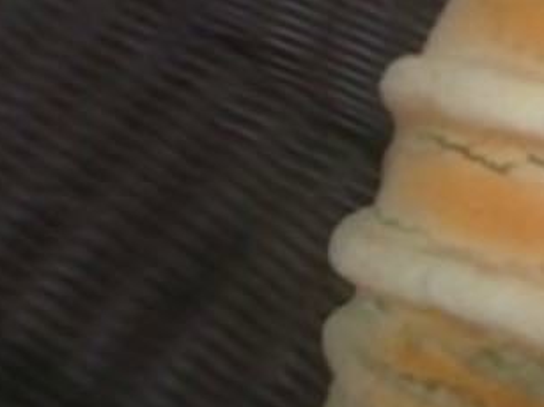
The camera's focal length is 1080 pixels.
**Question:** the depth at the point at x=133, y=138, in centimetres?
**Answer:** 31.4

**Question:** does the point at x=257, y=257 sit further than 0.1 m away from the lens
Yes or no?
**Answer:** Yes

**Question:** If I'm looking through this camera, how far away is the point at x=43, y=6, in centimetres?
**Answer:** 32.3

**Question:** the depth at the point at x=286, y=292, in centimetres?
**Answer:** 30.4

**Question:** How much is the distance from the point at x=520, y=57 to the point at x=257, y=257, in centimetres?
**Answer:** 19.4

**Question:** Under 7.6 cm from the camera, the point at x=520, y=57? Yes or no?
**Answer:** No

